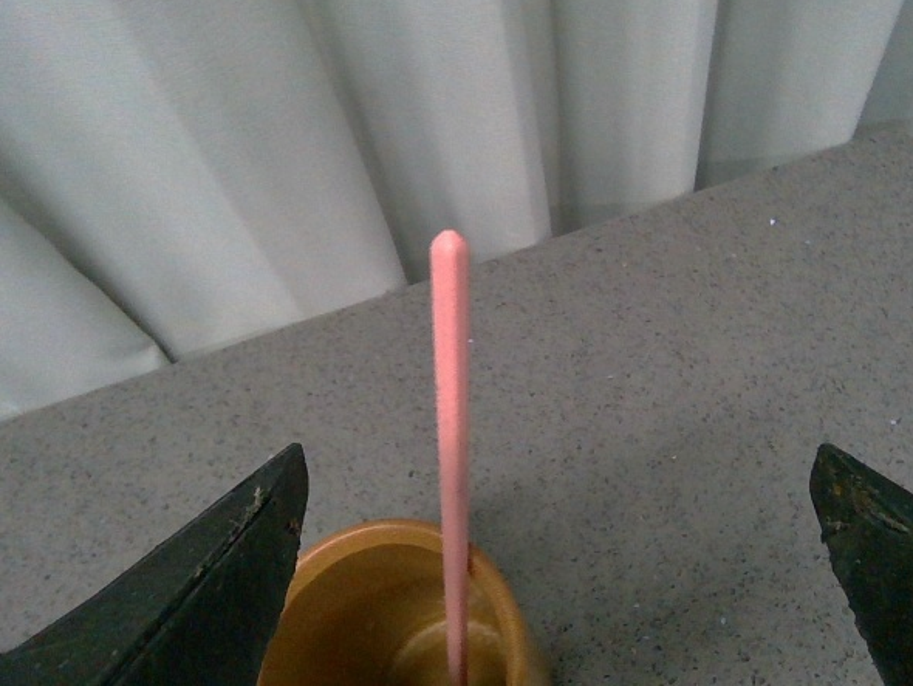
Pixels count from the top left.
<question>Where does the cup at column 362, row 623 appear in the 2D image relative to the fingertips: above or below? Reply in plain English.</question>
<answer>The cup at column 362, row 623 appears below the fingertips in the 2D image.</answer>
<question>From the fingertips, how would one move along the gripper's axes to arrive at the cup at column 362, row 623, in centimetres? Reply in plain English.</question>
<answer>About 5.5cm to the left, 13.1cm down and 5.8cm forward.</answer>
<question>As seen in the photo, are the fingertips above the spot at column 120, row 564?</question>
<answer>Yes.</answer>
